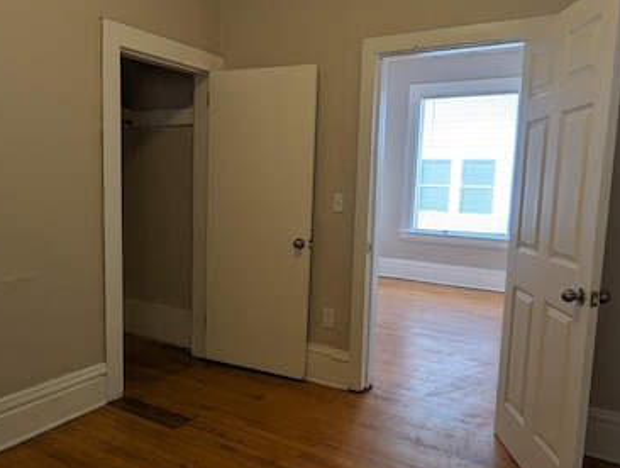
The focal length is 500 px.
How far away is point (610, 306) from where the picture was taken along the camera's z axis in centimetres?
246

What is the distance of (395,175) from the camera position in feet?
22.5

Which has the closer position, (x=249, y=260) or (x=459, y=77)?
(x=249, y=260)

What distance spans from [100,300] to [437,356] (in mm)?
2462

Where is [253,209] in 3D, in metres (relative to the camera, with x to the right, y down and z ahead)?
(-0.38, -0.16, 3.26)

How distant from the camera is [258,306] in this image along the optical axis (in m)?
3.31

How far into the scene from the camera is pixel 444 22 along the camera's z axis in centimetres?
276

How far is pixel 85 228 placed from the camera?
2.59m

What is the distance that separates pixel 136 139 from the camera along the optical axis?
12.6ft

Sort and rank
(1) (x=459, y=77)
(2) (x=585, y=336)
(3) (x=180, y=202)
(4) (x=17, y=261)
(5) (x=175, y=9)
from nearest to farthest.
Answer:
1. (2) (x=585, y=336)
2. (4) (x=17, y=261)
3. (5) (x=175, y=9)
4. (3) (x=180, y=202)
5. (1) (x=459, y=77)

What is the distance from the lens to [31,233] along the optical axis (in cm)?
232

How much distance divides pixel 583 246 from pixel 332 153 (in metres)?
1.57

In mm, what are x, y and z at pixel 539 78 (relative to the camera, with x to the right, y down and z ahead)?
(1031, -700, 2372)

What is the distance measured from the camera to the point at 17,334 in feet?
7.53

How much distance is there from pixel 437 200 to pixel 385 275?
1.21 metres

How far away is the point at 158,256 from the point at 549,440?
2.84 meters

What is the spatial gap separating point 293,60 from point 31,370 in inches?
91.2

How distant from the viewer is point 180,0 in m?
3.07

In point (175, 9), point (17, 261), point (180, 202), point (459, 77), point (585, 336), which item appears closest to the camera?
point (585, 336)

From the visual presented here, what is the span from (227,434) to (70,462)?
0.74m

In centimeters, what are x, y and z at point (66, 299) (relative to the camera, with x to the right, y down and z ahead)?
(-127, 34, 252)

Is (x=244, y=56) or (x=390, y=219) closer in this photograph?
(x=244, y=56)

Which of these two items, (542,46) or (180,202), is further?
(180,202)
